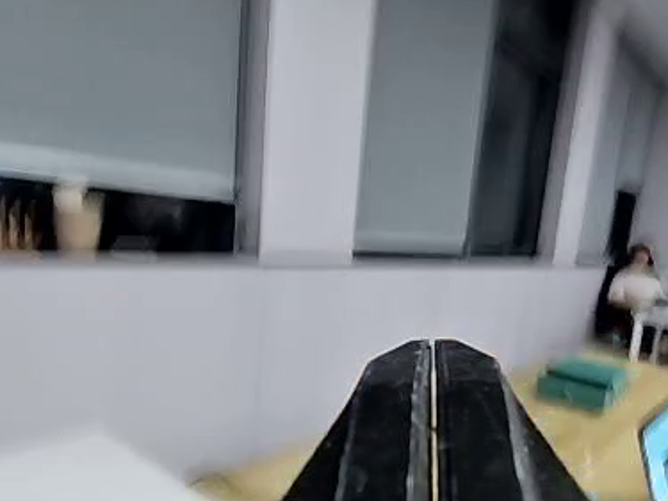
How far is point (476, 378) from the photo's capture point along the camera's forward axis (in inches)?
2.86

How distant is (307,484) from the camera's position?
61 millimetres

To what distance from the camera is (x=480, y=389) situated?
7.0cm

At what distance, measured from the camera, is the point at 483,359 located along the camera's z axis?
3.18 inches
